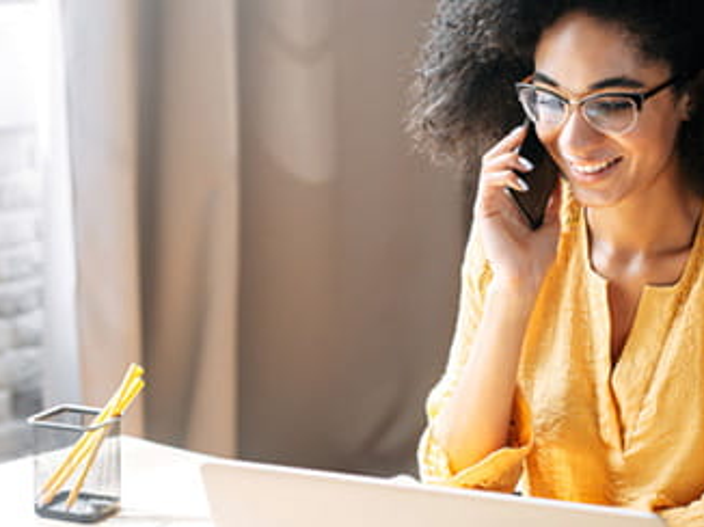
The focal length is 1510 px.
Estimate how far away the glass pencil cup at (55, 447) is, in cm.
130.5
